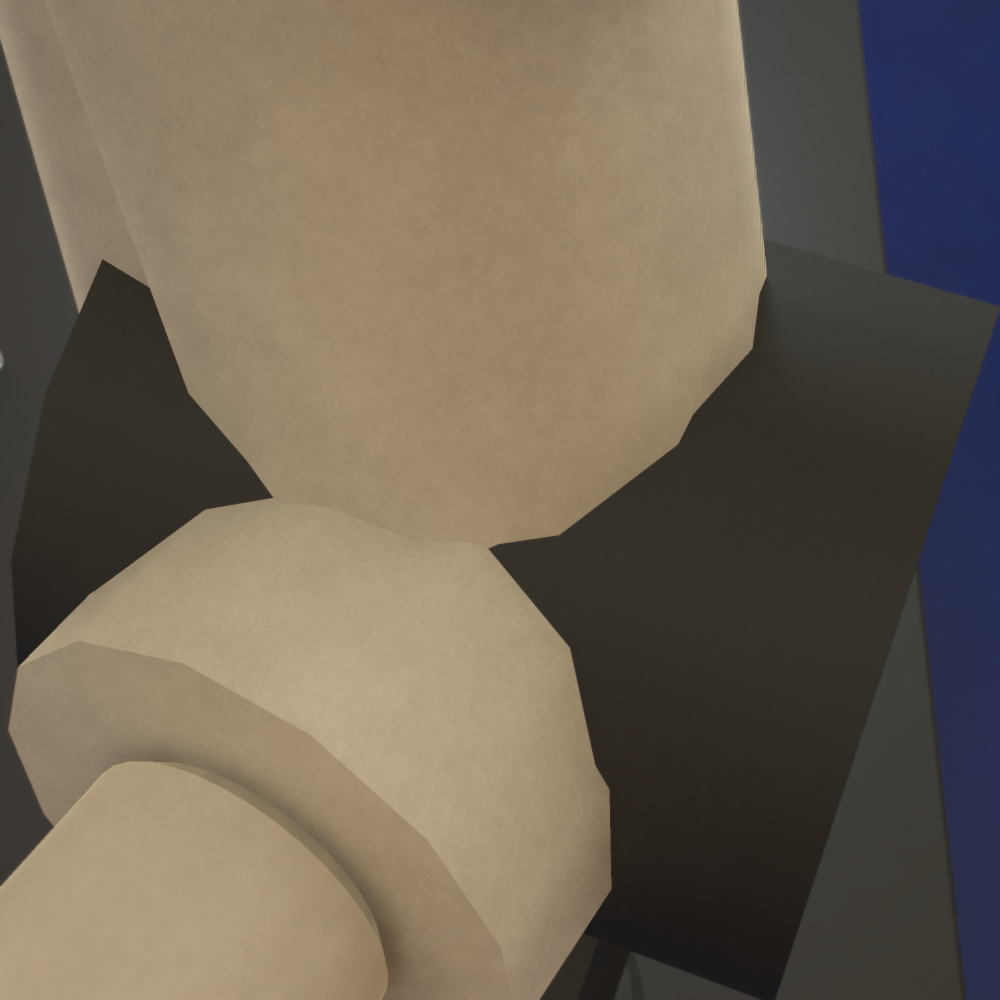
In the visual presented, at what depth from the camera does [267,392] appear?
0.237 meters

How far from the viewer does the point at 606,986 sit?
506 mm

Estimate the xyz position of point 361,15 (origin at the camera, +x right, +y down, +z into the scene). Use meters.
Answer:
(-0.014, -0.048, 0.197)

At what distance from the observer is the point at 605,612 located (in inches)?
9.58

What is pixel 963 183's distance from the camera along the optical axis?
1.804 m

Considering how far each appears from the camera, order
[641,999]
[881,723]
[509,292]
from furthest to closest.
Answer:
[881,723] → [641,999] → [509,292]

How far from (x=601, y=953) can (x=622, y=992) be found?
0.116 metres

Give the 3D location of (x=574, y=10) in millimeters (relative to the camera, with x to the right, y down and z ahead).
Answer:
(8, -50, 204)

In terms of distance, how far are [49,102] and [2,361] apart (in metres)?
0.540

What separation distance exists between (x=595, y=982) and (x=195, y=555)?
0.257m

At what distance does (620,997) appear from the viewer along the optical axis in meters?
0.572

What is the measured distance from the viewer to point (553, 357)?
0.750 ft

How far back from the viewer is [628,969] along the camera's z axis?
57.8 cm

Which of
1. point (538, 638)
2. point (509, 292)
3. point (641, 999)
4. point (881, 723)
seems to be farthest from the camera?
point (881, 723)

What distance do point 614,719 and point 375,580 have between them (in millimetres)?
35

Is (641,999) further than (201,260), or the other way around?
(641,999)

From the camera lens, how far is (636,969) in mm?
581

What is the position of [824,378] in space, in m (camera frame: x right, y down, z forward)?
(0.041, -0.015, 0.251)

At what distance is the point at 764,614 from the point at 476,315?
0.170 ft

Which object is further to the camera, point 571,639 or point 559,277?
point 571,639

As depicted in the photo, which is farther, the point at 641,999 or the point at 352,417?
the point at 641,999

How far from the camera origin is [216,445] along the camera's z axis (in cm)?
25.4

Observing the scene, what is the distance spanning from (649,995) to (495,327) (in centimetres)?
42.6
